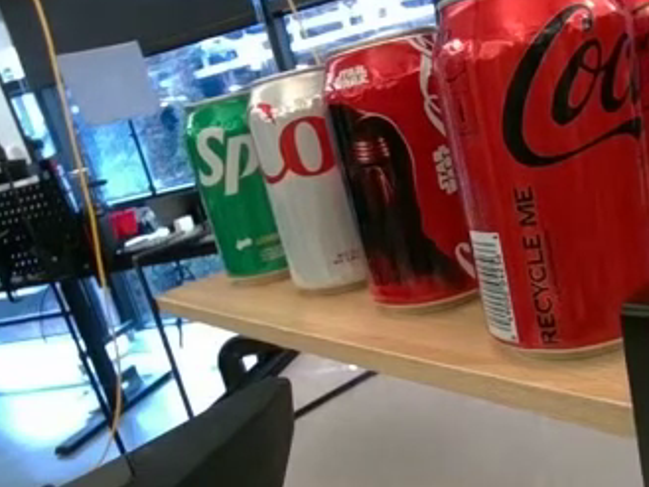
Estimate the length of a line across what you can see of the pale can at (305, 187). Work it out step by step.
Real size ~ 11.9 cm
Opposite edges: (280, 74), (329, 291)
Apparent size = sqrt((329 - 280)**2 + (291 - 74)**2) = 222 px
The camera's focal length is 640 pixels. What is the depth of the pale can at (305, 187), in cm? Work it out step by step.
Distance from the camera = focal length * real size / apparent size = 640 * 11.9 / 222 = 34.3 cm
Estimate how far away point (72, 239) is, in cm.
217.4
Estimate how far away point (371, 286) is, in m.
0.308
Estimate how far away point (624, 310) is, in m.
0.170
